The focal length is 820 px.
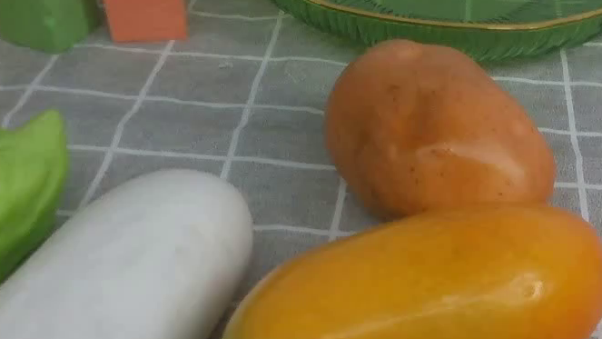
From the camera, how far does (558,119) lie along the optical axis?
0.364 m

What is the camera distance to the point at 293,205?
327mm

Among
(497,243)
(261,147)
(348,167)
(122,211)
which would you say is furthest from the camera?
(261,147)

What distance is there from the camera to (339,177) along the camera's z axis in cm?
33.8

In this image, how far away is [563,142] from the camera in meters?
0.351

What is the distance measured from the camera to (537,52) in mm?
392

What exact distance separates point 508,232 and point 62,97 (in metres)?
0.238

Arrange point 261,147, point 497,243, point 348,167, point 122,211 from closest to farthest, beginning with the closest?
point 497,243 < point 122,211 < point 348,167 < point 261,147

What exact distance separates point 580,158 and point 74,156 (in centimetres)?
21.2

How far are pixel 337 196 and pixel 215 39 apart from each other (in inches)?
5.19

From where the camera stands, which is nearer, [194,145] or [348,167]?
[348,167]

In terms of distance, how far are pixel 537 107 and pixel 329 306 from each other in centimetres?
20.0

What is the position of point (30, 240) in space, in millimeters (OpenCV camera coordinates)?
(-90, 24, 290)

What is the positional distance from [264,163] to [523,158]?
0.387ft

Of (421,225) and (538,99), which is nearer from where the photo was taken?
(421,225)

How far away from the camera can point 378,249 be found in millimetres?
225

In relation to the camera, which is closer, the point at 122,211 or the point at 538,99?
the point at 122,211

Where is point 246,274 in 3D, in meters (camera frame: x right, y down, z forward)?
(-0.018, 0.035, 0.276)

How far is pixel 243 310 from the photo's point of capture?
0.738 ft

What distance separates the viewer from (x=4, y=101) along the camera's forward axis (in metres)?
0.386

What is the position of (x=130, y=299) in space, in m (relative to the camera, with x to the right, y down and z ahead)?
(-0.046, 0.035, 0.226)

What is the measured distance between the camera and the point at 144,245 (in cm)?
23.9

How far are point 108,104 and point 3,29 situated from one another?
7.8cm
